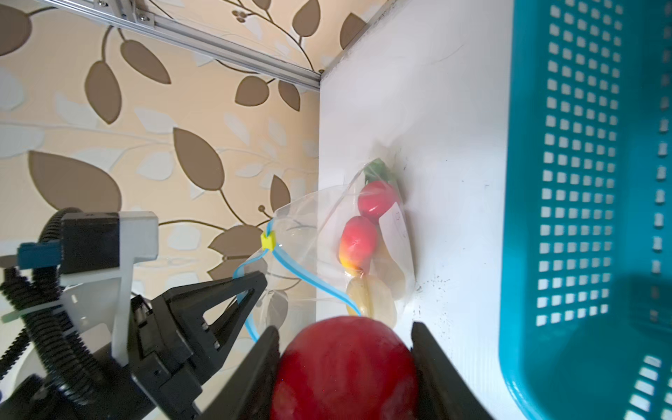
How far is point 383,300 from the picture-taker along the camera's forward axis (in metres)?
0.281

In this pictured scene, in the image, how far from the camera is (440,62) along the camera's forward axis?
32.1 centimetres

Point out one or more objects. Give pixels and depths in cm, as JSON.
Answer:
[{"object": "zip-top bag", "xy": [396, 221], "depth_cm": 31.8}]

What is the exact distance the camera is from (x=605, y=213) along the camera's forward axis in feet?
0.550

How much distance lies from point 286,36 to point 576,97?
570mm

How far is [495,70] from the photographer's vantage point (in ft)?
0.852

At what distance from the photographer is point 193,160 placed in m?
0.551

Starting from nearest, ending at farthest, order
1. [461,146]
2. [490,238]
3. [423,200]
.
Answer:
[490,238], [461,146], [423,200]

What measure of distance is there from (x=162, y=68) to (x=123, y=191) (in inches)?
10.49

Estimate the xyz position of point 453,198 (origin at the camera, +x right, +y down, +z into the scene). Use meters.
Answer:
(0.138, -0.006, 0.297)

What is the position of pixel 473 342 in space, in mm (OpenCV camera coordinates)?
(148, 150, 271)

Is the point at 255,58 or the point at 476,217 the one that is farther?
the point at 255,58

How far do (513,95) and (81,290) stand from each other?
0.970ft

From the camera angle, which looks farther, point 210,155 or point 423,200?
point 210,155

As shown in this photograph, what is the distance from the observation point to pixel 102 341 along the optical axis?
6.40 inches

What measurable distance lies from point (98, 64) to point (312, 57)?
445 millimetres

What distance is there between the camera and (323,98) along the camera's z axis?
62.7cm

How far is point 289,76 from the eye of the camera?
66.2 cm
